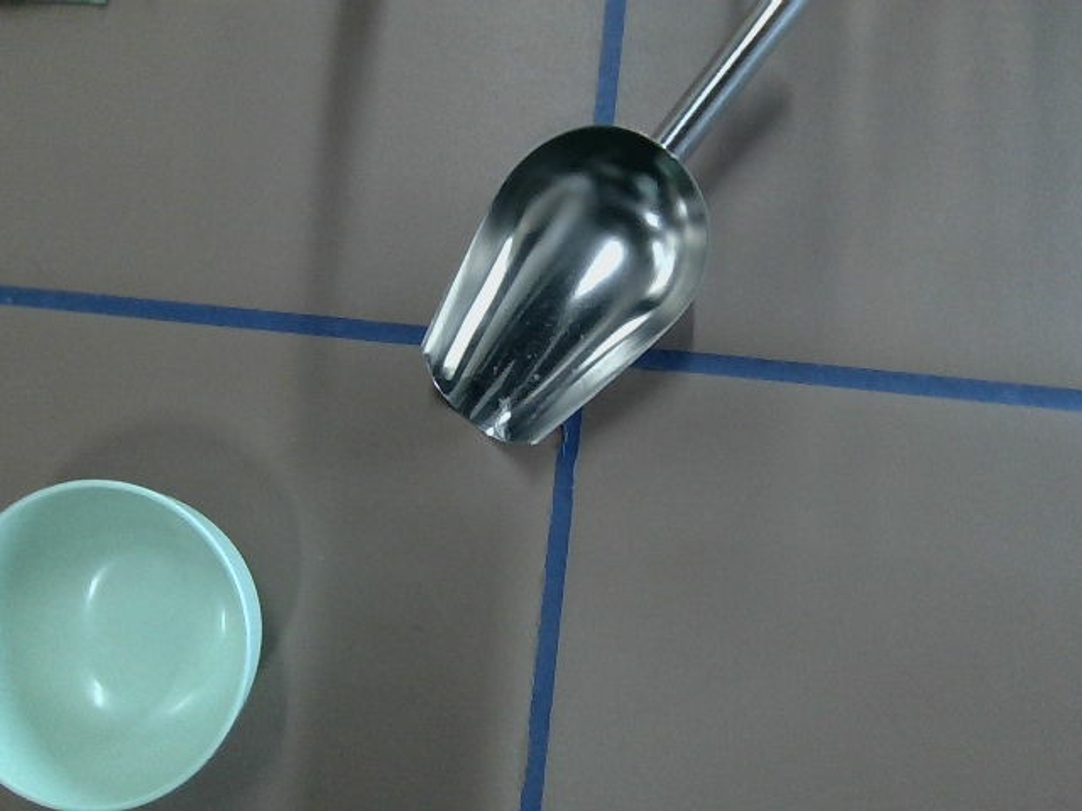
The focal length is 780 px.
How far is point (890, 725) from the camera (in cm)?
35.6
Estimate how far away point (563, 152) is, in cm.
34.2
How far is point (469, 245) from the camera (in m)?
0.38
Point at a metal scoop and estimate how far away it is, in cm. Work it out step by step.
Pixel: (584, 262)
Opposite edges: (527, 156), (706, 249)
Size in the image = sqrt((706 - 527)**2 + (249 - 156)**2) = 202 px
True size ~ 8.8 cm
Depth = focal length * true size / size in the image = 780 * 8.8 / 202 = 34.0 cm
